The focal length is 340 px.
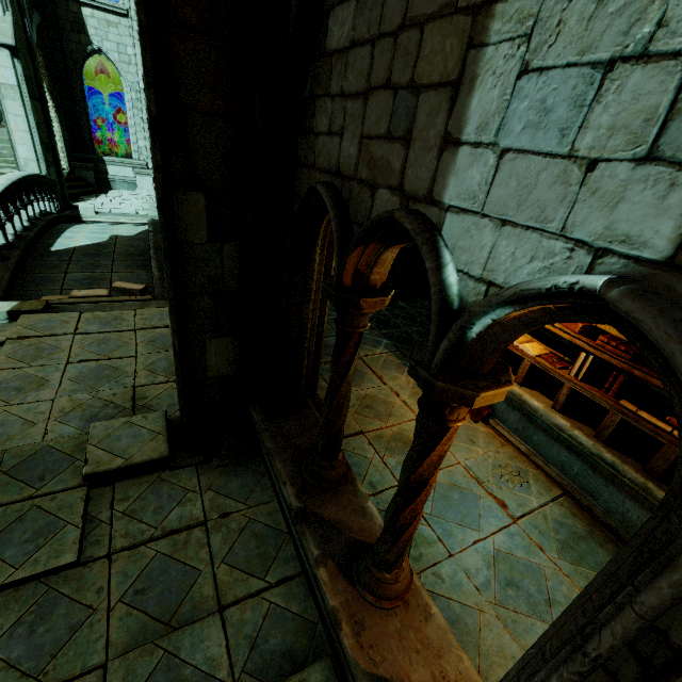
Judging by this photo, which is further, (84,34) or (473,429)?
(84,34)

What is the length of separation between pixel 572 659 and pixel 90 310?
27.2 ft

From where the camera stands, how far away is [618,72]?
92cm

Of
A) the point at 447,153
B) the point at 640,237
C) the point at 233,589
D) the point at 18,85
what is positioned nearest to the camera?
the point at 640,237

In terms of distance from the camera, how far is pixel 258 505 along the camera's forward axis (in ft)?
11.8

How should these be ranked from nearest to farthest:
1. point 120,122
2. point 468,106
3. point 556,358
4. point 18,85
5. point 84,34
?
point 468,106 < point 556,358 < point 18,85 < point 84,34 < point 120,122

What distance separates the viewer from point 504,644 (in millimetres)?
2846

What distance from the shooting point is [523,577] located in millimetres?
3393

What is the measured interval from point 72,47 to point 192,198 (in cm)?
1998

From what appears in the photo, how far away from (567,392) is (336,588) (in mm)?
3693

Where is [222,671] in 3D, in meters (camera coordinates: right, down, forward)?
(-0.85, 2.37, 2.45)

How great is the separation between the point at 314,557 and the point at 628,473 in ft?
11.7

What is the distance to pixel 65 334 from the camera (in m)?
5.80

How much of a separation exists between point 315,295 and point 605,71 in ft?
8.35

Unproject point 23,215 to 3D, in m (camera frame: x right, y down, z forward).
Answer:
(-8.67, -3.43, 9.33)

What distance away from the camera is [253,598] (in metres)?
2.89

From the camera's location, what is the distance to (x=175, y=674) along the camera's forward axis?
7.90 ft

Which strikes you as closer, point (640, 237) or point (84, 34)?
point (640, 237)

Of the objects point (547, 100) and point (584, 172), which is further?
point (547, 100)

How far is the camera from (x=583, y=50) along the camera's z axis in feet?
3.25

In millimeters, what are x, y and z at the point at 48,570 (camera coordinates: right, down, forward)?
(-2399, 1884, 2797)

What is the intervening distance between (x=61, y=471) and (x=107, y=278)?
620 centimetres

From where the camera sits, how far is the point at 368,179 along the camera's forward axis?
2002 mm
